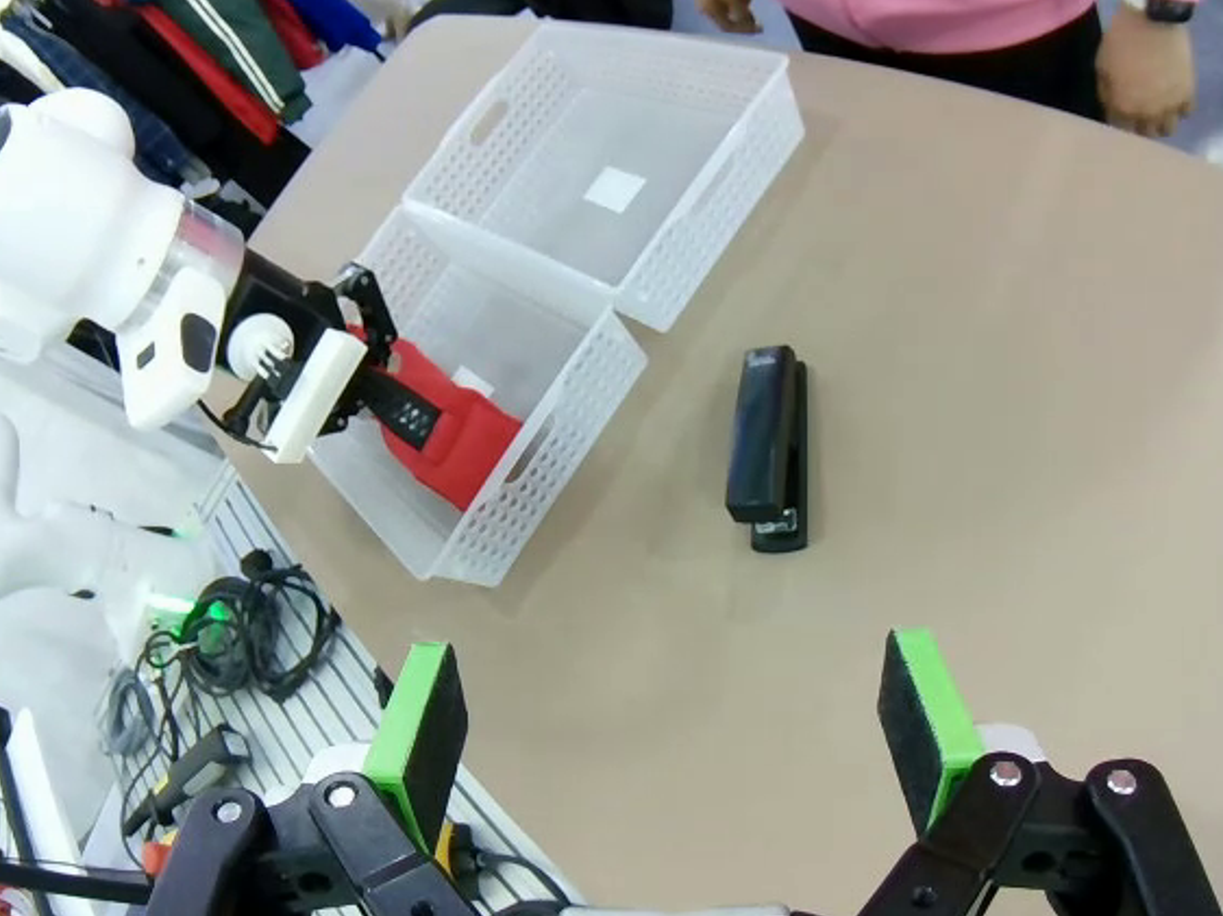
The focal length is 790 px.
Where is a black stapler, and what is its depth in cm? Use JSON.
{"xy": [769, 475], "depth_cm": 41.2}
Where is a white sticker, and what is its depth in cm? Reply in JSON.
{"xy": [612, 188], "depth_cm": 63.5}
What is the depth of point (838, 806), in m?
0.376
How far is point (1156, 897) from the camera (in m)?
0.065
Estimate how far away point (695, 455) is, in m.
0.502
